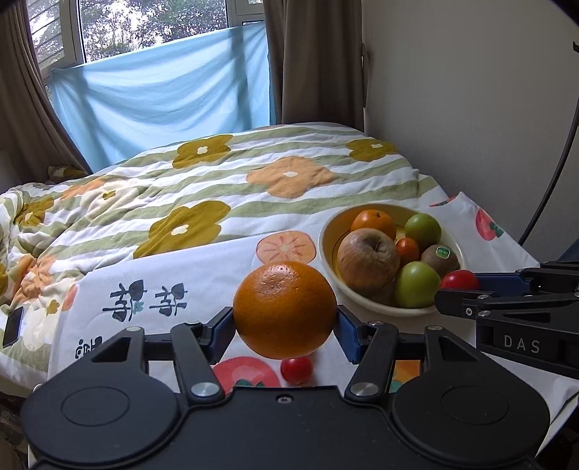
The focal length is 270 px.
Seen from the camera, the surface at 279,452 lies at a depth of 43 millimetres.
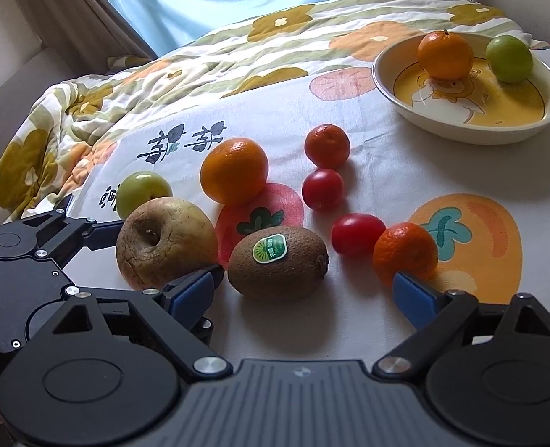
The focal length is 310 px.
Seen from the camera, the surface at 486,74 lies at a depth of 257 millimetres.
